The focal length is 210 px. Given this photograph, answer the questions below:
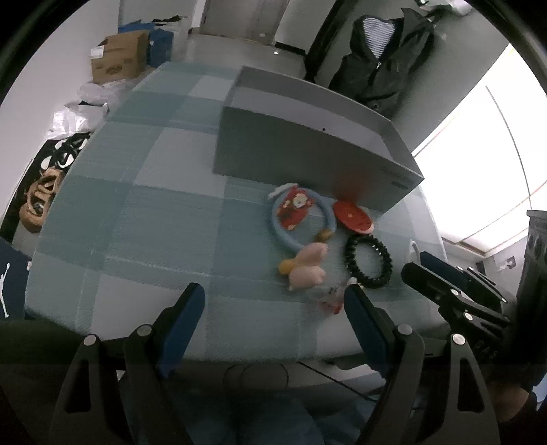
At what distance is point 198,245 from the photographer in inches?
5.13

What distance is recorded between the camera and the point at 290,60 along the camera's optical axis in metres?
1.53

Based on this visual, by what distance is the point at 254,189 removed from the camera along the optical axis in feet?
0.54

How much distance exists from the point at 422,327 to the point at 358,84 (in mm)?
562

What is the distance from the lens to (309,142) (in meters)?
0.13

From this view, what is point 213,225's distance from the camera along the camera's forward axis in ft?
0.46

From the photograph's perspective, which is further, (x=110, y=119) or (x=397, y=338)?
(x=110, y=119)

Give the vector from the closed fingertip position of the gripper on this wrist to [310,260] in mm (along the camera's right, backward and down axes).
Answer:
(22, 7, -19)

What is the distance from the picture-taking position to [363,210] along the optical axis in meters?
0.20

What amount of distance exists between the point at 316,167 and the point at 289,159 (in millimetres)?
23

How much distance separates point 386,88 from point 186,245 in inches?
22.84

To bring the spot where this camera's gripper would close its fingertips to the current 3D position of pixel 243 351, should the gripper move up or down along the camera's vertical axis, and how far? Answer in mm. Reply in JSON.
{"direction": "down", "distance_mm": 34}

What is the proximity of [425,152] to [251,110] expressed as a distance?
0.50 meters

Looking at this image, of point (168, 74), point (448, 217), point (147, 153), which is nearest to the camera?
point (147, 153)

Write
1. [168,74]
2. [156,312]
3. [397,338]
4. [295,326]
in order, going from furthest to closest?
[168,74]
[295,326]
[156,312]
[397,338]

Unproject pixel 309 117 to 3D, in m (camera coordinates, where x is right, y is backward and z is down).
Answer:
(0.040, -0.205, -0.128)

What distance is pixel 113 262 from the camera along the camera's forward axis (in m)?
0.10

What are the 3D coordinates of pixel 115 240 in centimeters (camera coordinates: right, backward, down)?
(-10.4, -11.1, 0.5)

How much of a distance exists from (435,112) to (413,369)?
21.29 inches

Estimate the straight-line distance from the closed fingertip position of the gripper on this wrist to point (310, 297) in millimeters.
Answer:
28

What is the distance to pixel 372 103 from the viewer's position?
0.42m

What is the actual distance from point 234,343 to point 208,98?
0.826 feet

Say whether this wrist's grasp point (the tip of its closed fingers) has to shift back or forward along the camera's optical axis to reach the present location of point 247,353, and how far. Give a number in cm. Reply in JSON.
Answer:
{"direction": "back", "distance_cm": 2.2}

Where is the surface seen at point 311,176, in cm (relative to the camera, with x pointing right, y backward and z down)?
(3.1, -16.3, -4.5)

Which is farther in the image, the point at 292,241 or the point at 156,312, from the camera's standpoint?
the point at 292,241

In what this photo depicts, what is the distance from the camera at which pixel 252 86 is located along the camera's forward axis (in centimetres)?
17.4
